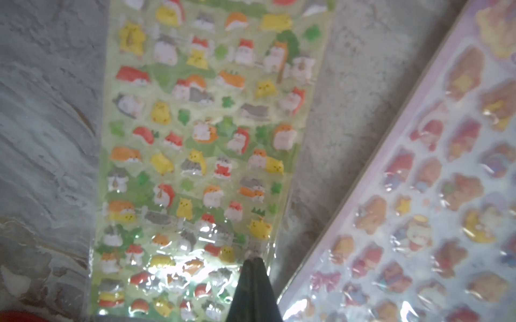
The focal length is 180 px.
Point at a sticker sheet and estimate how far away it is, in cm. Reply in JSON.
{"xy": [214, 66], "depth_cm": 8.5}
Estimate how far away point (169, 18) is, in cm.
8.3
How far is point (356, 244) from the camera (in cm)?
9.2
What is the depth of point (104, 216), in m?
0.102
